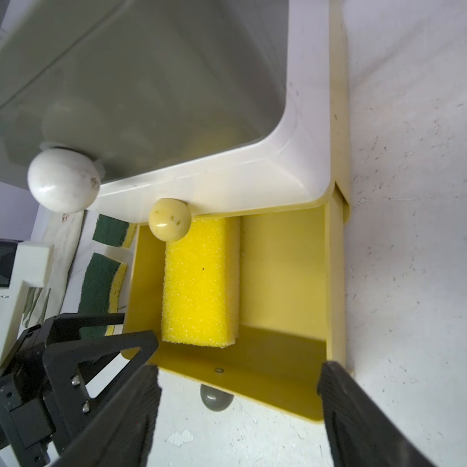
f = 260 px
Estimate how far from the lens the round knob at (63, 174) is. 11.4cm
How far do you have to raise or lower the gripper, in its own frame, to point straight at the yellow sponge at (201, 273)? down: 4.9cm
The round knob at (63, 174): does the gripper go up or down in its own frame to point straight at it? up
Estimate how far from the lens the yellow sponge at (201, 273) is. 23.2cm
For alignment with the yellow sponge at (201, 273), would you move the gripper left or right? left
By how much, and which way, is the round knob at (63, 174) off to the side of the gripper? left: 7.6cm
